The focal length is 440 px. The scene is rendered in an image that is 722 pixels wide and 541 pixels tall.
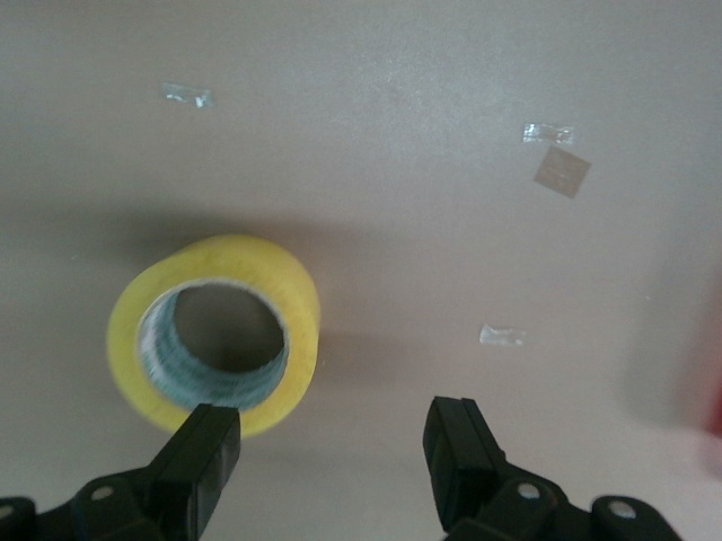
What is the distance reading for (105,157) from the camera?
0.815 feet

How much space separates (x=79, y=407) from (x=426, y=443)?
0.804 ft

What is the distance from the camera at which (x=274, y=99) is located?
24.6 centimetres

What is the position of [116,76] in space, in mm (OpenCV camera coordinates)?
(-136, -108, 238)

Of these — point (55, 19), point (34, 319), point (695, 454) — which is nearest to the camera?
point (55, 19)

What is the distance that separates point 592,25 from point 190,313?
0.294 meters

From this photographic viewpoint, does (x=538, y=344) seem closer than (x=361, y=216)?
No

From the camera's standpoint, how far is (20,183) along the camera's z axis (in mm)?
249

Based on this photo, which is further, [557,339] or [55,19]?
[557,339]

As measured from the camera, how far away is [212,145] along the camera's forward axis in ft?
0.822

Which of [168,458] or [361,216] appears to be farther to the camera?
[361,216]

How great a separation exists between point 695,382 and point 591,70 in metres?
0.230

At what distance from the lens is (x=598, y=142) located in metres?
0.263

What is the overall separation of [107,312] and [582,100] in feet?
1.039

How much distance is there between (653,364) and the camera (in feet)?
0.996

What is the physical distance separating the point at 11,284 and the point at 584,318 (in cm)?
36.5

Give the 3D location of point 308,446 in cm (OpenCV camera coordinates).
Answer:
(-3.8, 12.2, 30.3)

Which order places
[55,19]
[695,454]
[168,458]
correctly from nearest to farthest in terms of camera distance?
[168,458] < [55,19] < [695,454]

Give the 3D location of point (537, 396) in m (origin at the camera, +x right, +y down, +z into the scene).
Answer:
(0.122, 0.087, 0.304)

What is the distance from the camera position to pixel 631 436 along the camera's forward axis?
317 millimetres

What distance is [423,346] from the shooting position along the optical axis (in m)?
0.289

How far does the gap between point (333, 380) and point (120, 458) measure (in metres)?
0.157

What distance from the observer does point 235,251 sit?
0.220m
